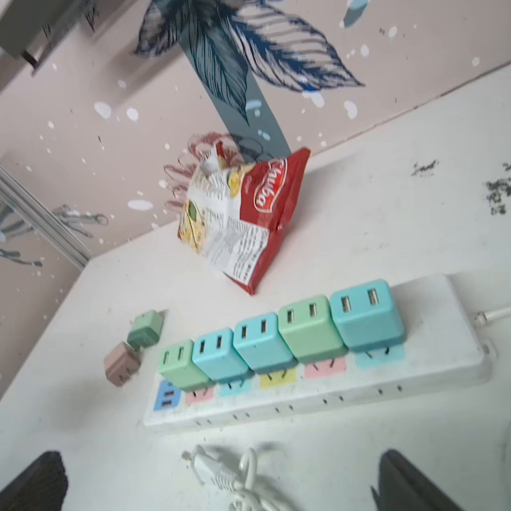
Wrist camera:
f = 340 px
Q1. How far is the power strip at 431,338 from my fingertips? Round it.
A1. 20 cm

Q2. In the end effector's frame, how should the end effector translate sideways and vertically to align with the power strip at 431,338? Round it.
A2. 15 cm to the right; 5 cm down

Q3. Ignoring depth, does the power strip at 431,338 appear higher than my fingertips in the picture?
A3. yes

